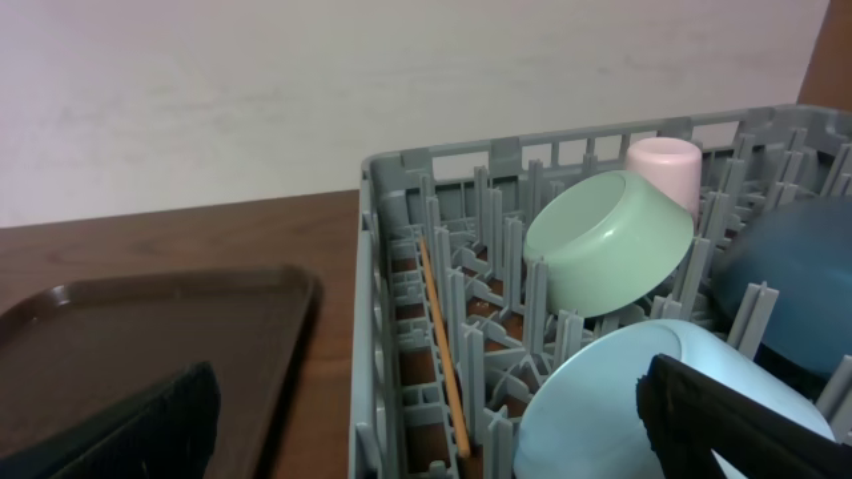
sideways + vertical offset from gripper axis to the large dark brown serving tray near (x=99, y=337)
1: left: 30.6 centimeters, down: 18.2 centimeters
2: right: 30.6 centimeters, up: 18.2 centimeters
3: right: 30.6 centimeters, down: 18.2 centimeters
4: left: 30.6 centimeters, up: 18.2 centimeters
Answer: 1
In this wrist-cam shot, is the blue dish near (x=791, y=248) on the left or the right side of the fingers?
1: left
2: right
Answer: 2
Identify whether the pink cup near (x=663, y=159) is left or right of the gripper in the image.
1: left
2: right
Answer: 2
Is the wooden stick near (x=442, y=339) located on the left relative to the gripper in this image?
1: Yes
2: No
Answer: 2
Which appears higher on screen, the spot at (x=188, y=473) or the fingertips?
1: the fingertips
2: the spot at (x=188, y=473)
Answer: 1
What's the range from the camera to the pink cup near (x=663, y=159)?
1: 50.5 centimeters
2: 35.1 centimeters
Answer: 2
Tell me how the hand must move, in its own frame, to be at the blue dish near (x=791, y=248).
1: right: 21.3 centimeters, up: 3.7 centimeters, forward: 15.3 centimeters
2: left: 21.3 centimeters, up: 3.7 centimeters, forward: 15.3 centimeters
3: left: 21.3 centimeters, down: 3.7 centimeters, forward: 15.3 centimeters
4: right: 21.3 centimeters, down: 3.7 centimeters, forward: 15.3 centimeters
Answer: 4
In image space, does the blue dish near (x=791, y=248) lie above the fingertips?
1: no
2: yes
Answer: 2
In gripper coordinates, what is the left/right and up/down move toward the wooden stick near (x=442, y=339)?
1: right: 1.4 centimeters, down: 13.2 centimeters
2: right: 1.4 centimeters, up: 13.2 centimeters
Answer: 1
